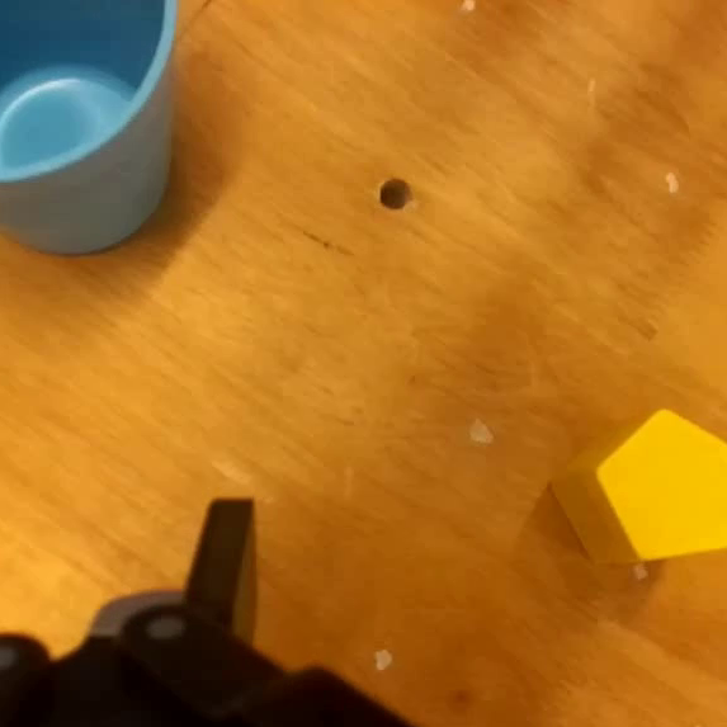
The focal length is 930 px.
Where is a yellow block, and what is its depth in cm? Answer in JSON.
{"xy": [651, 490], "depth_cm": 25.1}
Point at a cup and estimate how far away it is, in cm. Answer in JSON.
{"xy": [8, 93], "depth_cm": 27.6}
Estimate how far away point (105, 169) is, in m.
0.217
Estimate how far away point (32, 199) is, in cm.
21.6
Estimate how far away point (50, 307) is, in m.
0.282
